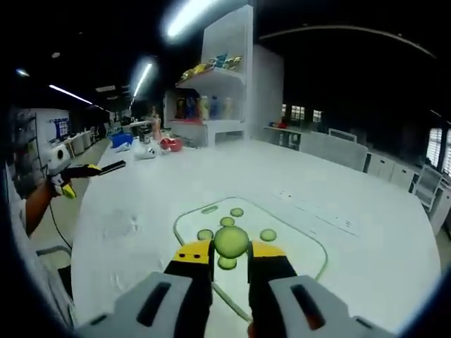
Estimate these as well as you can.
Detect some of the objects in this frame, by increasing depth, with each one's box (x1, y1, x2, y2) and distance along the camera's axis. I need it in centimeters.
1. white cutting board: [174, 197, 327, 318], 21.0 cm
2. white chair: [299, 132, 368, 171], 68.7 cm
3. red object: [160, 138, 183, 152], 78.3 cm
4. white bottle: [199, 96, 209, 120], 92.4 cm
5. white display shelf: [176, 68, 245, 96], 101.5 cm
6. white bottle: [222, 97, 233, 120], 107.0 cm
7. white chair: [328, 128, 357, 142], 149.7 cm

